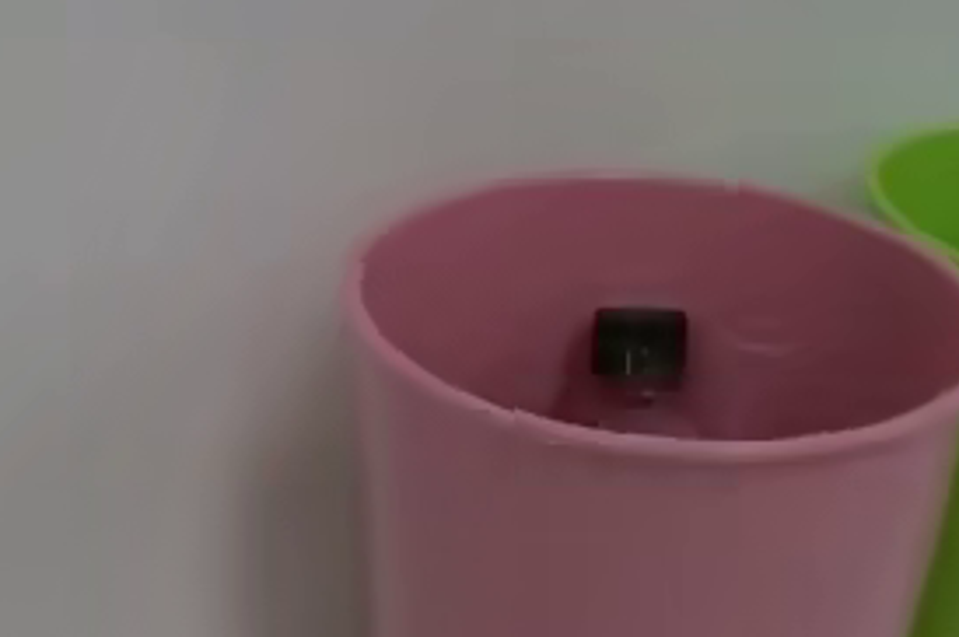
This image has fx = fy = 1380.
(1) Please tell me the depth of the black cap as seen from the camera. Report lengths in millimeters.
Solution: 405 millimeters
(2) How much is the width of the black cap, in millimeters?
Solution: 27 millimeters
